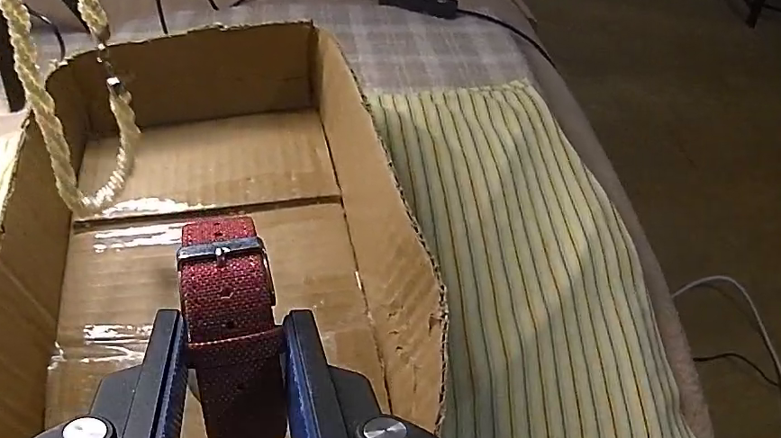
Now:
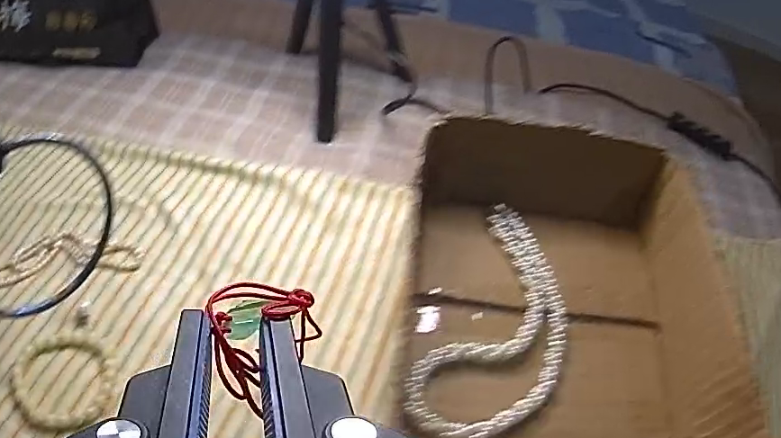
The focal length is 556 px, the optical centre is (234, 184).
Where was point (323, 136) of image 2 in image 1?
[14, 106]
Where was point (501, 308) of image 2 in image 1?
[155, 217]
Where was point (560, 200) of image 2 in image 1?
[219, 101]
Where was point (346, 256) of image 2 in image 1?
hidden
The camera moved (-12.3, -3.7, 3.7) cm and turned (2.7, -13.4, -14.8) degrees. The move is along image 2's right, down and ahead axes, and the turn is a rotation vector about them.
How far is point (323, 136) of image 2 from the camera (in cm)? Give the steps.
Same point in image 1: (14, 106)
Lens distortion: too large to triangulate
Estimated depth ≈ 40.6 cm
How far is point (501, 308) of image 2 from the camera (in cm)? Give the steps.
Same point in image 1: (155, 217)
Lens distortion: too large to triangulate
Estimated depth ≈ 27.3 cm
